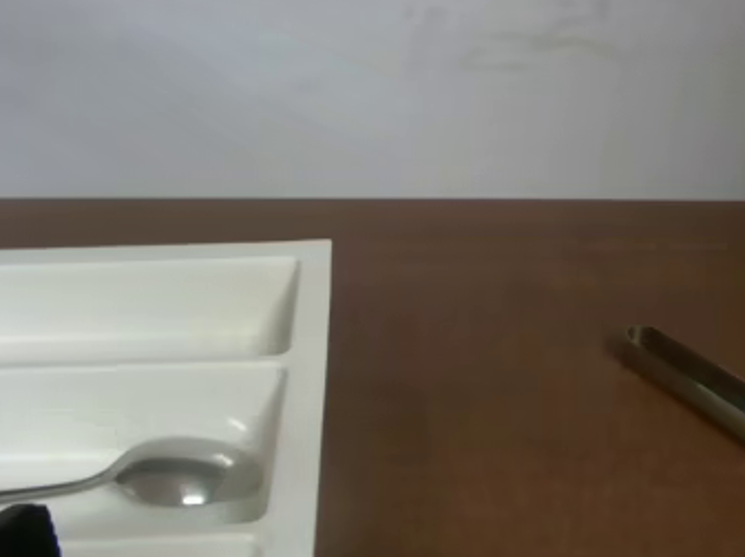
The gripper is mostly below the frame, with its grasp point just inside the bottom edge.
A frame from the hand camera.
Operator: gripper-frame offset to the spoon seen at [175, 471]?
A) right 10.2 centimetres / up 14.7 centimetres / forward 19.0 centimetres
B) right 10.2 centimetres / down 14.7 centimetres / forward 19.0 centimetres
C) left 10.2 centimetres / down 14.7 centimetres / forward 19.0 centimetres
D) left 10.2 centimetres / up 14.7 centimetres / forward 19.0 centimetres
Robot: C
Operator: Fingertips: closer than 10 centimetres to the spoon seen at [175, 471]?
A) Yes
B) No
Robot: B
